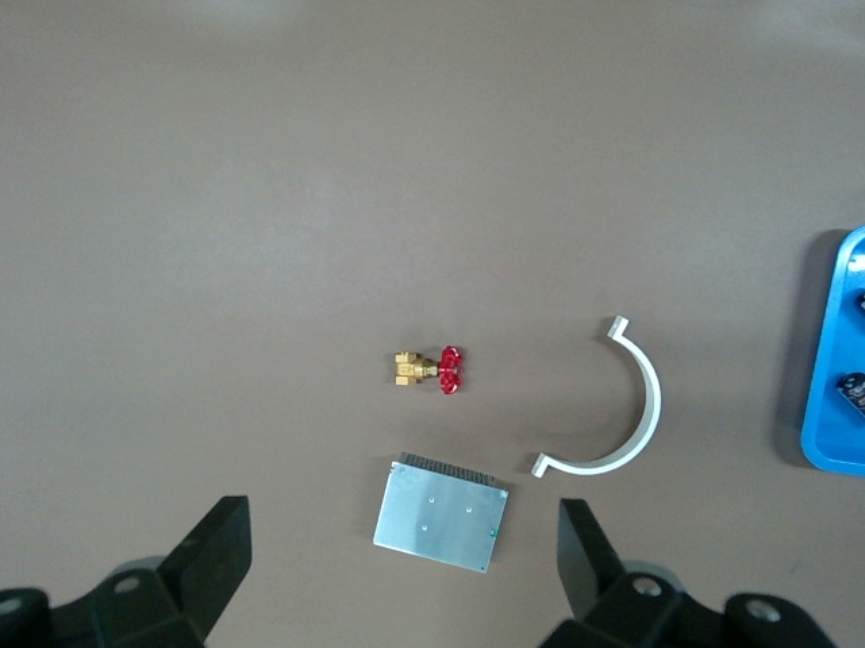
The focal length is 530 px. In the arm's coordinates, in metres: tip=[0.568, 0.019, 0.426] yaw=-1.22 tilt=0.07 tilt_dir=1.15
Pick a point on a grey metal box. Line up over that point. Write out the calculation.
Grey metal box: at (442, 509)
Going straight down, the gripper lands at: (445, 372)
Gap right in the picture: about -0.006 m
Gap up in the picture: about -0.150 m
Picture right, in the arm's axes = (cos(yaw), sin(yaw)) = (cos(-1.22), sin(-1.22)) = (0.344, -0.939)
Picture up, in the arm's axes = (-sin(yaw), cos(yaw)) = (0.939, 0.344)
Move = gap right * picture right + gap up * picture up = -0.006 * (0.344, -0.939) + (-0.150) * (0.939, 0.344) = (-0.143, -0.046) m
Goal = tip + move = (0.568, 0.019) + (-0.143, -0.046) = (0.425, -0.027) m
Length of the move = sqrt((-0.143)^2 + (-0.046)^2) = 0.150 m
Lined up to begin with (within 0.02 m)? 0.150 >= 0.02, so no
